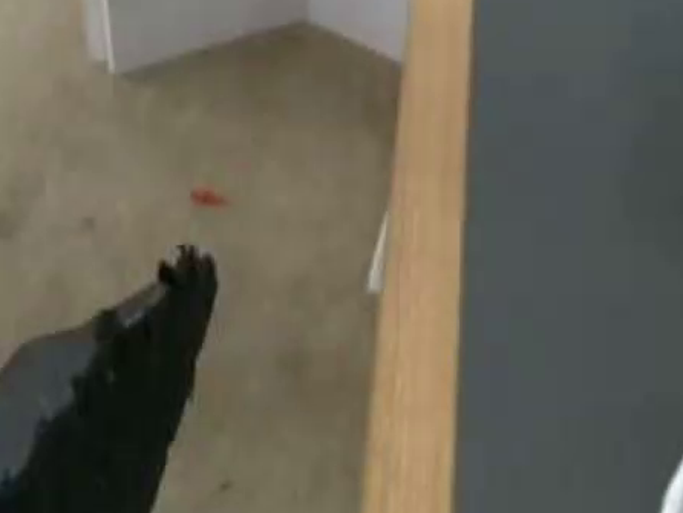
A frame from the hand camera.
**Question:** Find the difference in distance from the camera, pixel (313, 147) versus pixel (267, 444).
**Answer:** 1.0ft

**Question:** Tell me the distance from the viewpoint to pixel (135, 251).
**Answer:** 4.2ft

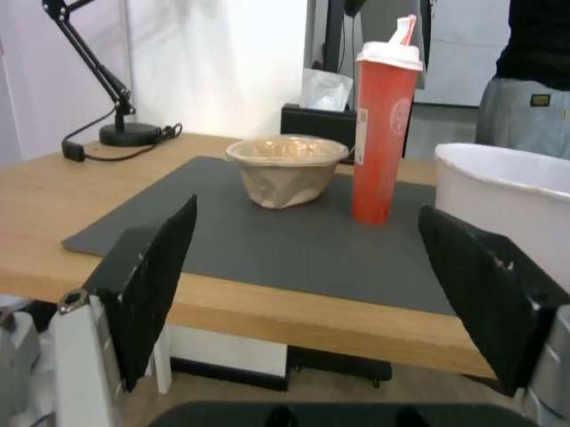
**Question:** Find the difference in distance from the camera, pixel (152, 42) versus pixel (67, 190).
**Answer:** 1.3ft

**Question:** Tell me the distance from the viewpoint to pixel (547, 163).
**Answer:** 1.4ft

